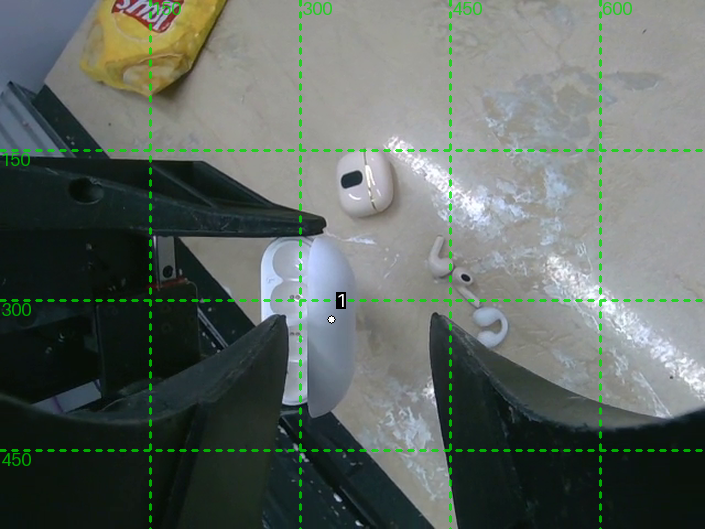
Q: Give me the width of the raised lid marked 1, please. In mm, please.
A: 18 millimeters.
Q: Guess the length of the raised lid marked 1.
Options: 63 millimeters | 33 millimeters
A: 63 millimeters
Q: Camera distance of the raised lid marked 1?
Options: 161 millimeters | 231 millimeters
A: 161 millimeters
